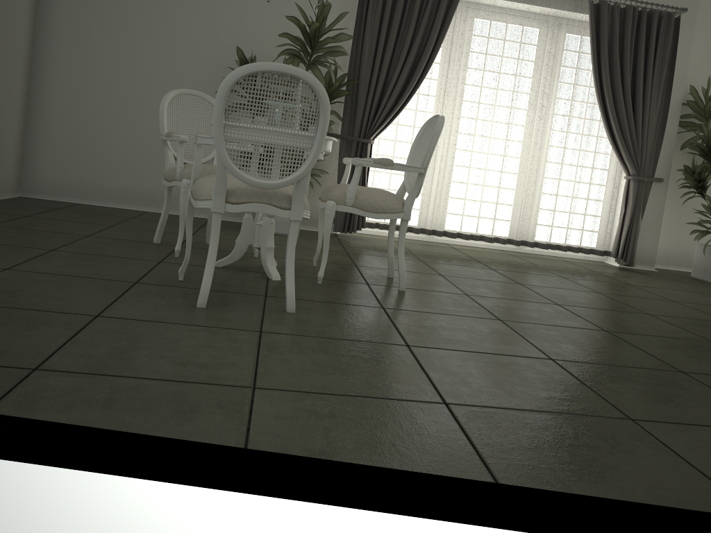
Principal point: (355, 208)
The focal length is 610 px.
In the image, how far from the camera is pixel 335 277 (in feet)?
12.2

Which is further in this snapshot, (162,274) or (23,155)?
(23,155)

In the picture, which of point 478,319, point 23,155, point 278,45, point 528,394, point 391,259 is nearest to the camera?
point 528,394

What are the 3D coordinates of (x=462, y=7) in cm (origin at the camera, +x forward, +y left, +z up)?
(599, -104, 196)

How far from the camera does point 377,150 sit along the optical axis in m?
5.99

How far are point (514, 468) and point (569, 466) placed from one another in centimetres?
16

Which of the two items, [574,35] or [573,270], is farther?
[574,35]

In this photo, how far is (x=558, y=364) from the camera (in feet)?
8.11

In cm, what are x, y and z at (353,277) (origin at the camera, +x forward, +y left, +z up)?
(381, 2, -43)

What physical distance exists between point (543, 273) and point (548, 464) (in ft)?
12.3

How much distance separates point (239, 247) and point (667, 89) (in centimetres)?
483

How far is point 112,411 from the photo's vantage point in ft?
5.03

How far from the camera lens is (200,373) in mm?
1869

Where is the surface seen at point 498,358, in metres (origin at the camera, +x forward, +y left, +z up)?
(2.45, -0.57, -0.60)

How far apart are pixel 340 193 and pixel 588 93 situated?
3.84 metres

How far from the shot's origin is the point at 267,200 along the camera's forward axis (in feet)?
8.82

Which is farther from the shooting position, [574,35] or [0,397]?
[574,35]

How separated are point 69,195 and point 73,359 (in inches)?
172

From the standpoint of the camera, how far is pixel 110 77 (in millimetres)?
5705

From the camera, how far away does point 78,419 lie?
4.81ft

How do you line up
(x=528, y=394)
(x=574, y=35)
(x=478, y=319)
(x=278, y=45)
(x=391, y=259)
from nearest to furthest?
(x=528, y=394) → (x=478, y=319) → (x=391, y=259) → (x=278, y=45) → (x=574, y=35)

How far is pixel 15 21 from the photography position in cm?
522

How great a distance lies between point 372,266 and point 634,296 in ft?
6.45
